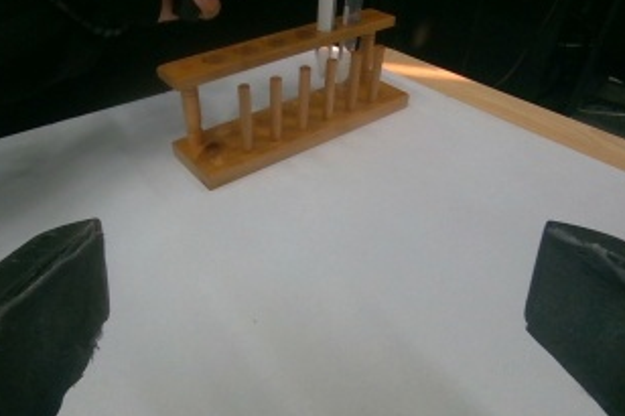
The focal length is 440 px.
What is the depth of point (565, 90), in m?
1.489
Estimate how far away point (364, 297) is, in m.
0.275
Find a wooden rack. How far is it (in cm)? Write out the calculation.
Location: (226, 151)
Endpoints: (270, 34), (301, 150)
Size in the image = sqrt((301 - 270)^2 + (150 - 34)^2) = 120 px
Real size: about 10.5 cm
Distance from the camera = focal length * real size / size in the image = 440 * 10.5 / 120 = 38.5 cm
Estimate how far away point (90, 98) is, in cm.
50.5
